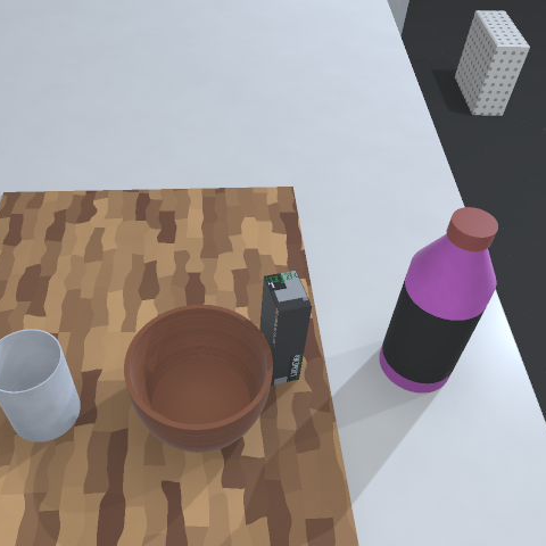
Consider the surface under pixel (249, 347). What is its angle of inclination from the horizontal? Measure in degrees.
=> 83
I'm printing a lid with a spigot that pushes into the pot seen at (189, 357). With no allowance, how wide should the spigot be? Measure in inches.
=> 4
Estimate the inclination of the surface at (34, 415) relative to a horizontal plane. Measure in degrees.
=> 90
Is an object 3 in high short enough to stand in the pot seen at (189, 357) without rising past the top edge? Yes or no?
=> no
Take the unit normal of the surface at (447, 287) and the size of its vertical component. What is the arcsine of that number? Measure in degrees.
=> 28
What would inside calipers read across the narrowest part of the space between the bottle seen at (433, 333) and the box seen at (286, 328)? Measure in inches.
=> 3
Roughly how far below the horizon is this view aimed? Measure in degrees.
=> 47
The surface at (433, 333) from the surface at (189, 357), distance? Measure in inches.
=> 8
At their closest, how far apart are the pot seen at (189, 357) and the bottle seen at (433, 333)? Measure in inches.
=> 4
